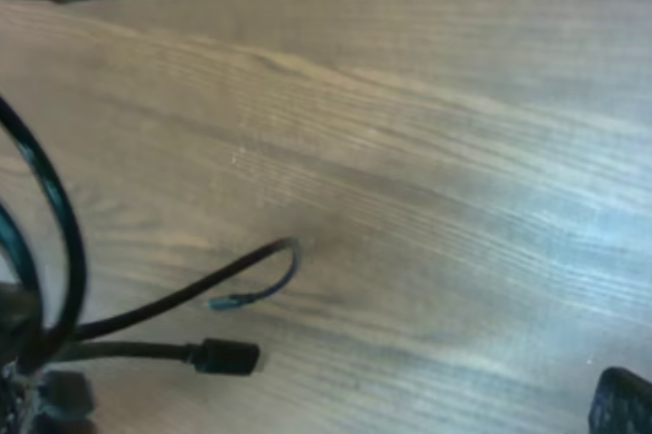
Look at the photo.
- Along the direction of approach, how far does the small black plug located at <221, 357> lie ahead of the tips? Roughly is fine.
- 11 in
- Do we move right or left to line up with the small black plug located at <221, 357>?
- left
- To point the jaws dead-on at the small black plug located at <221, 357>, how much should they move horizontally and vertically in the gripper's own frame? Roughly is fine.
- 3 in left, then 9 in down
